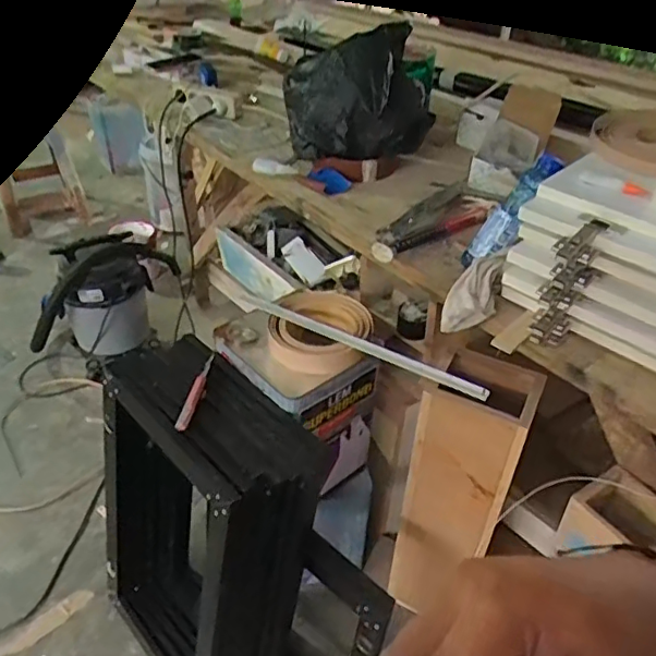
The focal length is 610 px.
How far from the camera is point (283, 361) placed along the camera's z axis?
1.073m

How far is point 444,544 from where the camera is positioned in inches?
47.71

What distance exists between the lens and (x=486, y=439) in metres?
1.003

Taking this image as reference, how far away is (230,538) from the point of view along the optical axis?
0.915 metres

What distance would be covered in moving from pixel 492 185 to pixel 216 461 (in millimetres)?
736

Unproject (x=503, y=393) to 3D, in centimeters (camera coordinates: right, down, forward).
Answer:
(32.1, 12.0, 110.8)

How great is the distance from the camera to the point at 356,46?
113.1 centimetres

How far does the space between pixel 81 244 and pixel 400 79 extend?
44.29 inches

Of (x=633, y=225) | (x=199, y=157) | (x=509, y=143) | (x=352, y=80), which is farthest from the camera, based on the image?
(x=199, y=157)

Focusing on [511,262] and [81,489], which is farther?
[81,489]

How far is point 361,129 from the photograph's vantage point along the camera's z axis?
1.208m

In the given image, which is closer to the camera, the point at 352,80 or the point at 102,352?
the point at 352,80

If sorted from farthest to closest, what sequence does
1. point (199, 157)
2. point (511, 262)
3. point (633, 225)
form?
point (199, 157) > point (511, 262) > point (633, 225)

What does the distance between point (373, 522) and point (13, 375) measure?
1.306 m

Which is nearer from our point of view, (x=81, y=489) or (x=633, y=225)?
(x=633, y=225)

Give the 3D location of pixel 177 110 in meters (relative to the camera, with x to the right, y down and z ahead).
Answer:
(-0.387, -0.558, 1.557)

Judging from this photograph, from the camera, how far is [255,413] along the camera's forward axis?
0.997 m

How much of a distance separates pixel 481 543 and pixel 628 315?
559 mm

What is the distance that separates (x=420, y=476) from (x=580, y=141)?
748mm

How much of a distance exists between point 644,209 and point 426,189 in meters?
0.562

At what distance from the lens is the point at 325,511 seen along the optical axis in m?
1.304

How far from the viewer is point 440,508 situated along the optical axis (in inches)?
45.29

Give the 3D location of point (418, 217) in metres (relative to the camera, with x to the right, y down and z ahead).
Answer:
(0.156, -0.190, 1.043)
